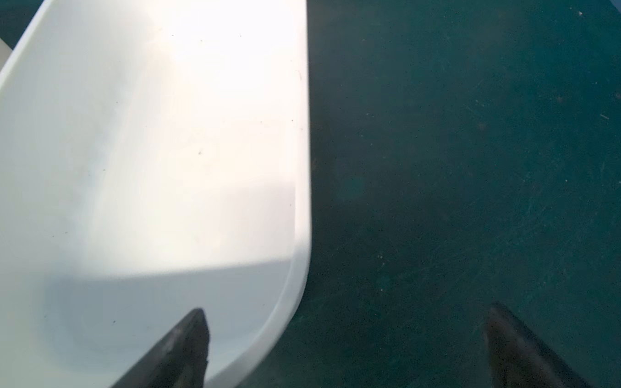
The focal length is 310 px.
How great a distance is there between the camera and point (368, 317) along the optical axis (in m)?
0.166

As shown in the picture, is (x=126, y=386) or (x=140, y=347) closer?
(x=126, y=386)

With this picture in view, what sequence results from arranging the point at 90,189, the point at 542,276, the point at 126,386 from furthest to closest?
the point at 90,189
the point at 542,276
the point at 126,386

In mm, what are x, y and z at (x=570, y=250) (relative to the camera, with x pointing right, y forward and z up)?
(141, 160, -29)

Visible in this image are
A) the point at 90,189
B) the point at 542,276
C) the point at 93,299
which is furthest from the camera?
the point at 90,189

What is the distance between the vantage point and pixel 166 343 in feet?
0.278

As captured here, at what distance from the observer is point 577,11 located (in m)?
0.216

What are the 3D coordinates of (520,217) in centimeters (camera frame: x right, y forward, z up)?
(12.1, 17.0, -1.3)

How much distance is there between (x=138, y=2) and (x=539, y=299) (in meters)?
0.315

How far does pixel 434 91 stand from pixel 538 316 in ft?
0.456

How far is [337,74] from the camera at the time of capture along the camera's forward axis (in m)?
0.225

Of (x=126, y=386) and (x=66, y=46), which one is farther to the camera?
(x=66, y=46)

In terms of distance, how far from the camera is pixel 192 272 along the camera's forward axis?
7.32 inches

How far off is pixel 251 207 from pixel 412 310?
105 millimetres

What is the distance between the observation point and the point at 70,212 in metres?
0.197

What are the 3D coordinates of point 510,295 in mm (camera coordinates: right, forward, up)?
(104, 158, -49)

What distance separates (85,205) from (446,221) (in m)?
0.216

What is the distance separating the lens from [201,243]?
0.191 metres

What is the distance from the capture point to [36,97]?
0.596ft

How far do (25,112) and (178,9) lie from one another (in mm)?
122

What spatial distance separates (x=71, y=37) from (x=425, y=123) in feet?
0.774

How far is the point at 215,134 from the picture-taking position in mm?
217

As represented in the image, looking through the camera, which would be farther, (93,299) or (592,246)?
(93,299)
